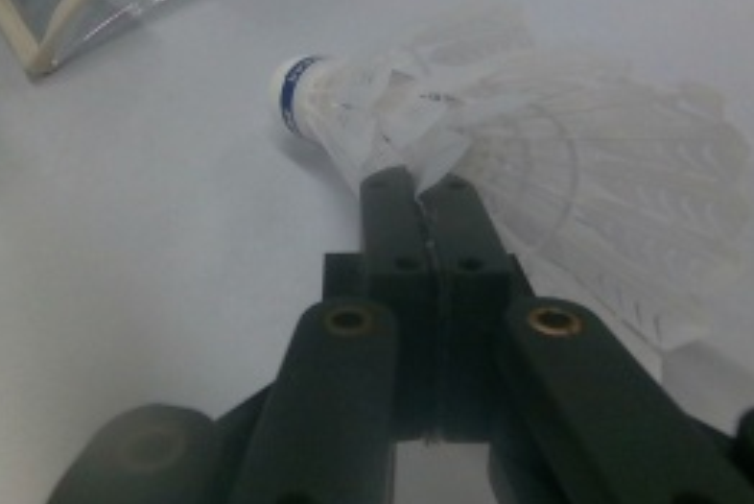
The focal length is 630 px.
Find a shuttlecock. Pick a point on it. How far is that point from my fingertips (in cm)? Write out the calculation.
Where the fingertips would meet: pixel (405, 216), depth ≈ 11.2 cm
Shuttlecock: pixel (496, 142), depth ≈ 13.4 cm
Forward = object depth − fingertip depth = 13.4 − 11.2 = 2.2 cm
Right of the fingertips ≈ 2.1 cm
Down from the fingertips ≈ -1.5 cm
Total distance = √(forward² + right² + down²) = √(2.2² + 2.1² + (-1.5)²) = 3.4 cm
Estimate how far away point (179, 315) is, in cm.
17.3
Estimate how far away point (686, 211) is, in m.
0.12
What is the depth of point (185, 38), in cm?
25.8
